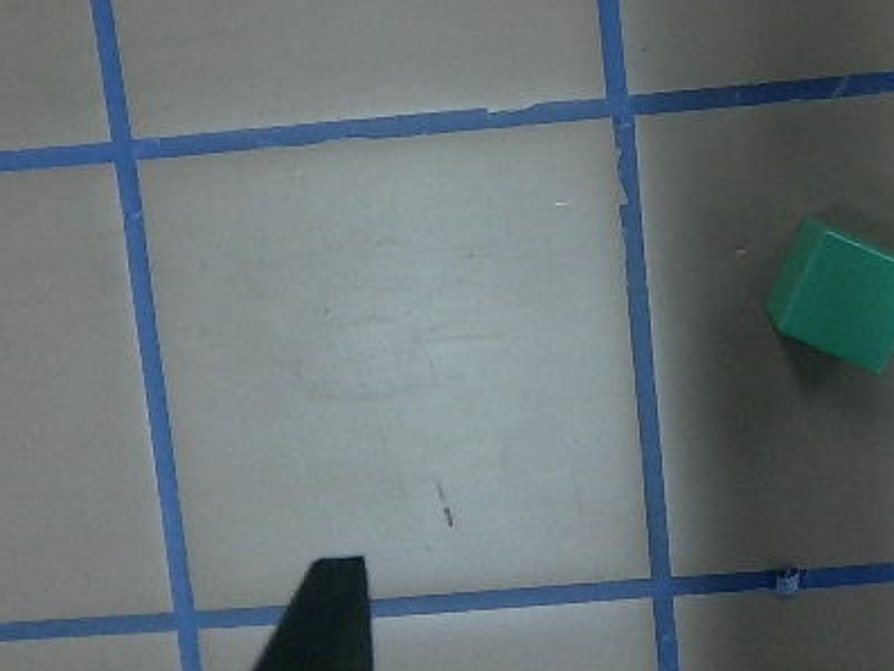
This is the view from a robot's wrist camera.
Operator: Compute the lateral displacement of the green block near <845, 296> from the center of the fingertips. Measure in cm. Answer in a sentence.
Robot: I need to move sideways to line up with the green block near <845, 296>, and the move is 9.1 cm right.
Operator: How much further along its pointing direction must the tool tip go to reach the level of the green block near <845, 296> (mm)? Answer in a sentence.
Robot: The approach-axis offset between the TCP and the green block near <845, 296> is 288 mm.
